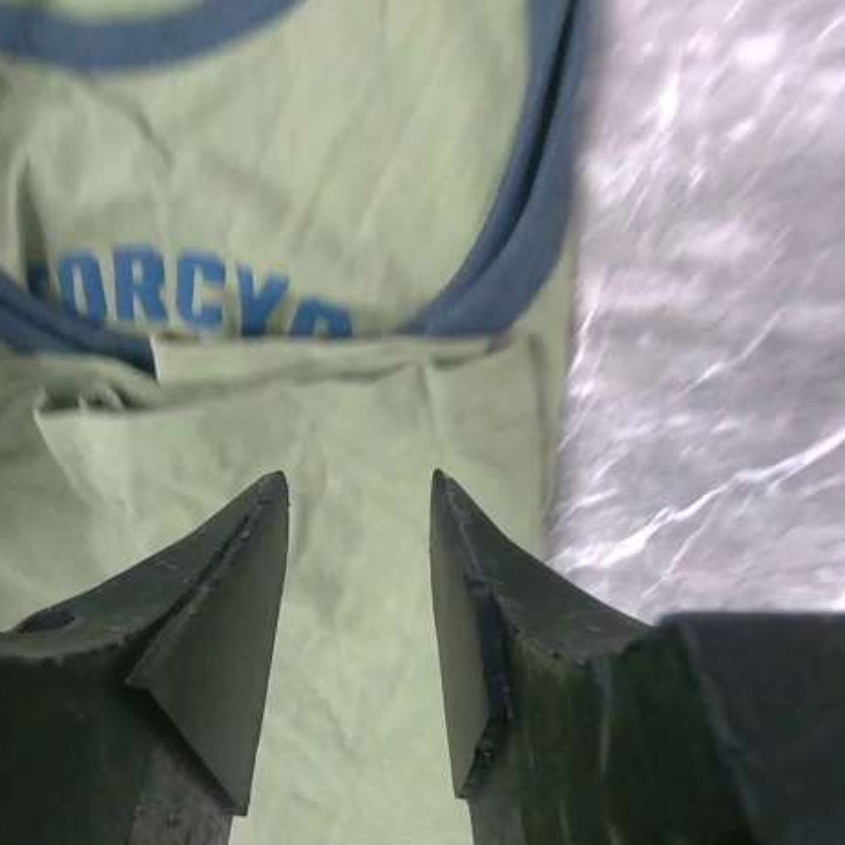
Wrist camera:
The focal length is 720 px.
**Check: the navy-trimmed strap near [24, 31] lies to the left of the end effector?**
yes

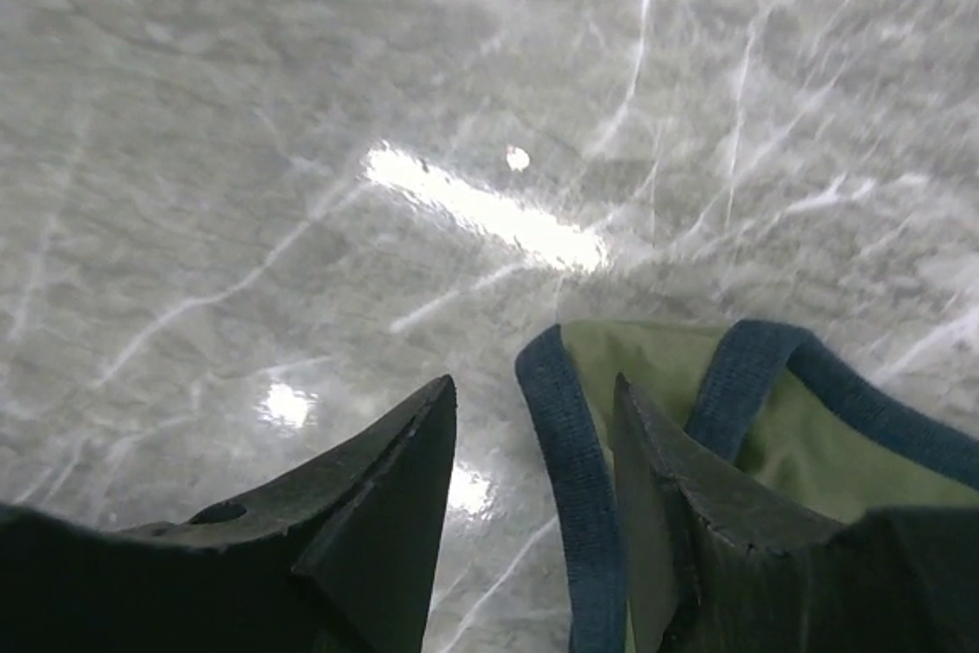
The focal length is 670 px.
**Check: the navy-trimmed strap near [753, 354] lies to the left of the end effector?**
no

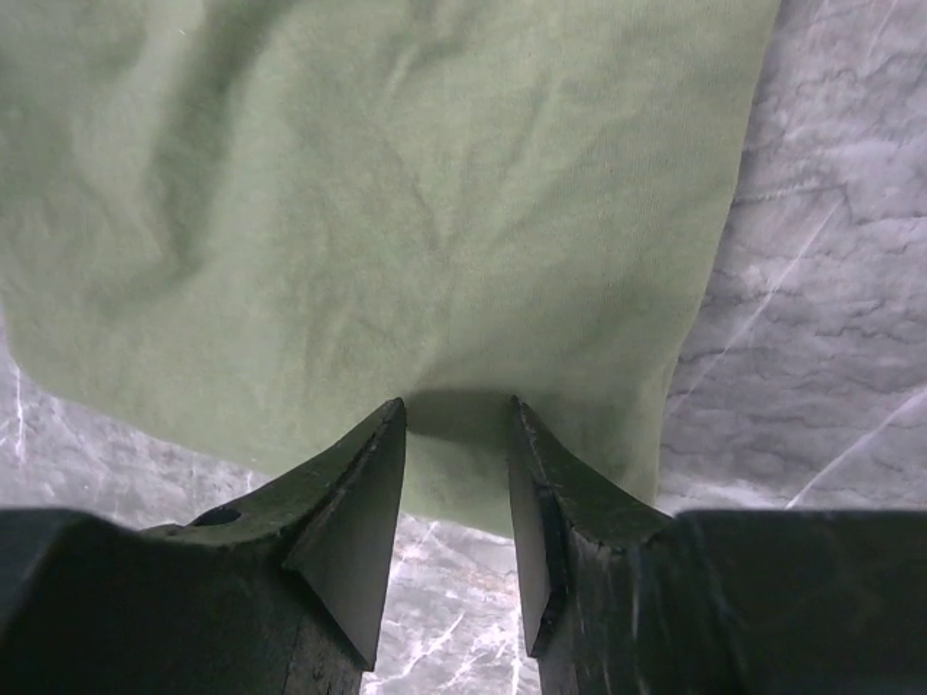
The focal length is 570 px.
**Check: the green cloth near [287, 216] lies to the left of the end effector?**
yes

